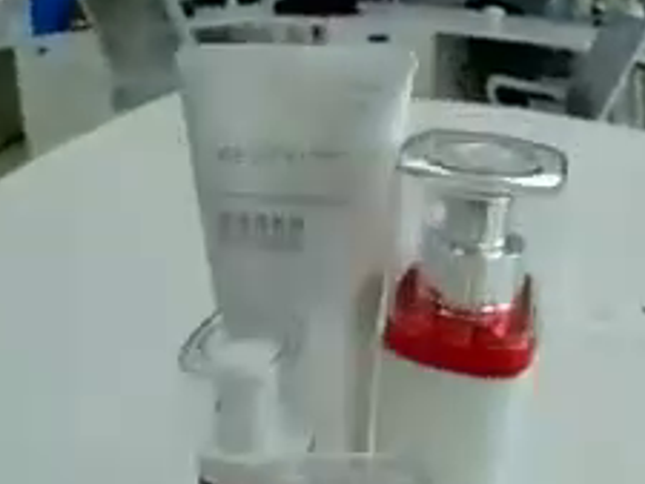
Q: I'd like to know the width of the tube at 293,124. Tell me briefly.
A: About 0.049 m, judging by the image.
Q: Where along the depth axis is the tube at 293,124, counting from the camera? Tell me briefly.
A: That's 0.137 m.
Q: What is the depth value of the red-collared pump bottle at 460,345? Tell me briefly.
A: Close to 0.140 m.
